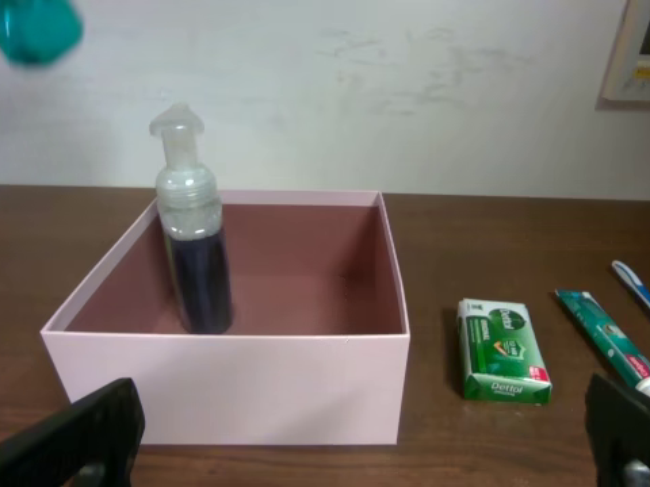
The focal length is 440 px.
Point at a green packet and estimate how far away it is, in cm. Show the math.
Location: (501, 360)
Endpoints: (462, 351), (539, 351)
Size in the image = 539 − 462 = 77 px
Actual size ≈ 5.5 cm
Distance from the camera = focal length × actual size ÷ size in the image = 440 × 5.5 ÷ 77 = 31.4 cm
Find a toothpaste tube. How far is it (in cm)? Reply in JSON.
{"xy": [616, 346], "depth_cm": 33.5}
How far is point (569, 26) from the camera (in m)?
0.52
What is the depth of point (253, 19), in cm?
51.8
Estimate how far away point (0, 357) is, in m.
0.33
